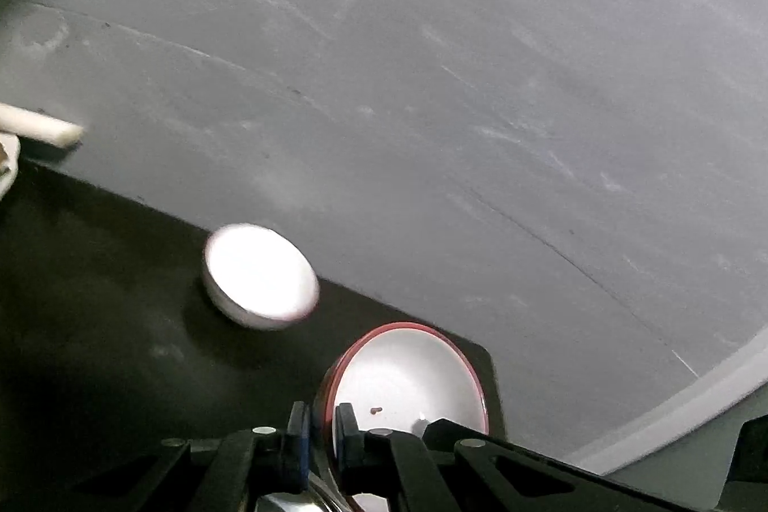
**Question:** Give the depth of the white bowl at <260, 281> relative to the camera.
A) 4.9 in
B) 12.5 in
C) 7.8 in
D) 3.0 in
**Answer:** B

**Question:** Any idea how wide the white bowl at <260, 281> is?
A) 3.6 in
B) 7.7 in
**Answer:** A

